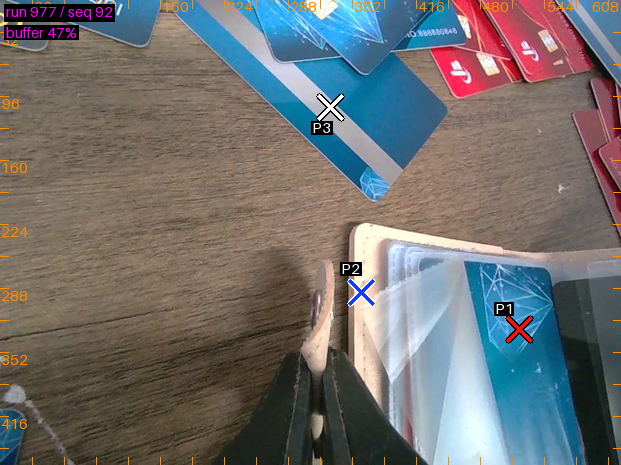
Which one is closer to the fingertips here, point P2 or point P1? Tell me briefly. Point P2, it's closer.
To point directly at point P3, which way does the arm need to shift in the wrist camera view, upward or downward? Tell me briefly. Up, as the camera sees it.
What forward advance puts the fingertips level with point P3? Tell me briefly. 5.8 cm ahead.
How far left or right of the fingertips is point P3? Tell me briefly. Close to 0.5 cm to the right.
